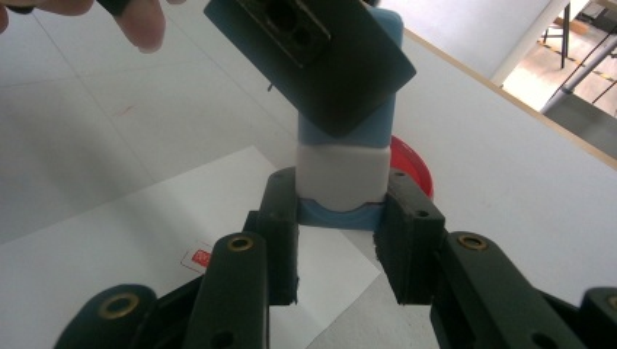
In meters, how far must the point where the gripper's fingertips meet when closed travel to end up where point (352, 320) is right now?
0.066

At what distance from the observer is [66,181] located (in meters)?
0.145

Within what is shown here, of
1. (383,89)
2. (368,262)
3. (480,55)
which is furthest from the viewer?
(480,55)

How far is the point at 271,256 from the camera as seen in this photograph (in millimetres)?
70

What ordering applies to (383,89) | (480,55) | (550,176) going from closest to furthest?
(383,89)
(550,176)
(480,55)

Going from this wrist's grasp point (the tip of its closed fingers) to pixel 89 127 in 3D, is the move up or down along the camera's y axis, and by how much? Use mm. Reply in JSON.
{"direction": "up", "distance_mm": 32}

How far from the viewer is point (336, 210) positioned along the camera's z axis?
0.267 ft

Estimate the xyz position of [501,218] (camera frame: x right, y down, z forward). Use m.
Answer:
(0.135, 0.032, 0.220)

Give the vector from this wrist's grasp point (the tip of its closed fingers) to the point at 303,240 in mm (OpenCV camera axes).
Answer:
(-11, 27, 48)

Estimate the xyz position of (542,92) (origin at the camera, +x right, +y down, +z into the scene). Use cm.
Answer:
(160.8, -56.1, 215.6)

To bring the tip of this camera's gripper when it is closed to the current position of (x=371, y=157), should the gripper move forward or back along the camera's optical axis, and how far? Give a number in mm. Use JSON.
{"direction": "back", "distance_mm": 38}

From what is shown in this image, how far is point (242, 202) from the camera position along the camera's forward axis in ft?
0.540

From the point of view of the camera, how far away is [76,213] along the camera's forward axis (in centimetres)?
13.6

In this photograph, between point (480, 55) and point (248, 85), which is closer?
point (248, 85)

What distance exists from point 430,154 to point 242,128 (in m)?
0.146

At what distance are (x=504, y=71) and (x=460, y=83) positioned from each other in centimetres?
155.0

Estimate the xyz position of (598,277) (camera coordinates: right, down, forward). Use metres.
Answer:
(0.193, 0.069, 0.209)

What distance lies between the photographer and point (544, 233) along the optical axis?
22.3 cm

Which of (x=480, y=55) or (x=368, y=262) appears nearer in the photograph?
(x=368, y=262)

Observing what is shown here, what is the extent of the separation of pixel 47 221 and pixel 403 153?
195mm

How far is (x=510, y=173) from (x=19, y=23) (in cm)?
37.7

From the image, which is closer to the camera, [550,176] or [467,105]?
[550,176]

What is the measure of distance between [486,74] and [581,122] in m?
0.432

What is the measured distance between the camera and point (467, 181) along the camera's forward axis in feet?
0.784

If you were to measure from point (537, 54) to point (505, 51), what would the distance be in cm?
188.4

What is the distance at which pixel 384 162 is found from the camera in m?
0.076

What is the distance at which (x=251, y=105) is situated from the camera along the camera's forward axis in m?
0.223
